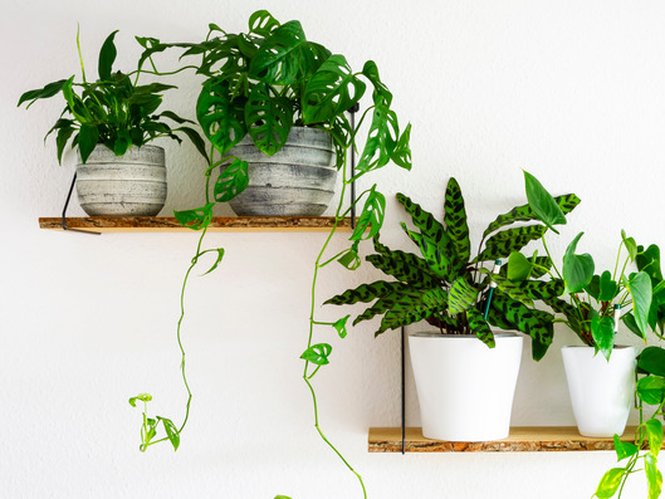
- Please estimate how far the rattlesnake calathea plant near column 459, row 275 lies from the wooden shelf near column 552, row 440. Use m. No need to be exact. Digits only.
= 0.3
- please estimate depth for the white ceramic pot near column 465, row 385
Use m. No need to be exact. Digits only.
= 1.8
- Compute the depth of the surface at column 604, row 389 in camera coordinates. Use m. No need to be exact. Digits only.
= 1.8
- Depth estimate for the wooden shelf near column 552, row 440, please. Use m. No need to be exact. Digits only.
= 1.8
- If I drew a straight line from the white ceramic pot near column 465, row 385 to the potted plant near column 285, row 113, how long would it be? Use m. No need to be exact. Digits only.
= 0.5
